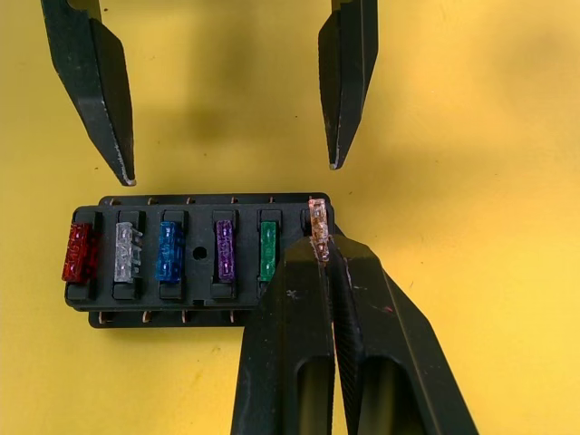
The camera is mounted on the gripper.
the way the blue fuse at (169, 258) has to move sideways to be horizontally centred in the shot: right.
Moving the green fuse at (268, 228) over to the blue fuse at (169, 258) requires a horizontal shift in the frame to the left.
To be in the horizontal centre of the wrist-camera image, the black fuse box at (198, 301) would need to be nudged to the right.
